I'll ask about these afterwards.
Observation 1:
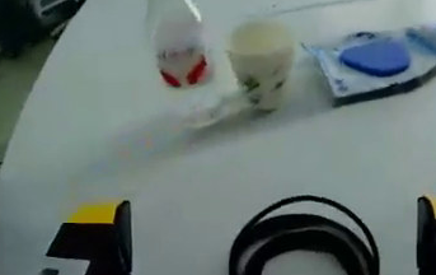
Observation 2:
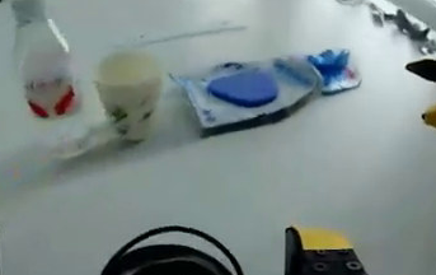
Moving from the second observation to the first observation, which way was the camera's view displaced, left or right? left
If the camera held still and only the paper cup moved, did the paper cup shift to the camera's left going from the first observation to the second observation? yes
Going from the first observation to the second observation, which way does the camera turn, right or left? right
